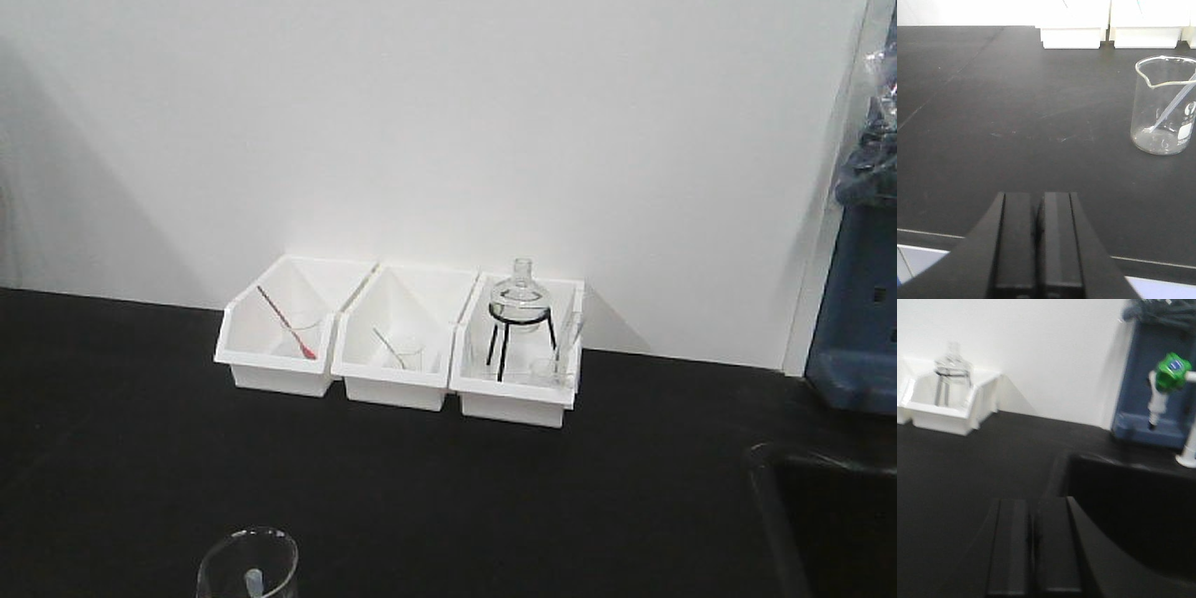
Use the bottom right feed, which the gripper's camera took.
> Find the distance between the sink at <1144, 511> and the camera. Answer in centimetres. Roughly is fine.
65 centimetres
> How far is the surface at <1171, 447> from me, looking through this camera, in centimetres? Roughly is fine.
71 centimetres
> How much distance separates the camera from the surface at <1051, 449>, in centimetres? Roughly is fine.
68 centimetres
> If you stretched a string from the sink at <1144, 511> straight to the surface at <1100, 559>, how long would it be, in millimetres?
608 millimetres
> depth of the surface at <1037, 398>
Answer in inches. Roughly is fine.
33 inches
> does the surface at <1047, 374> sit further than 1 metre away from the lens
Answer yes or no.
No
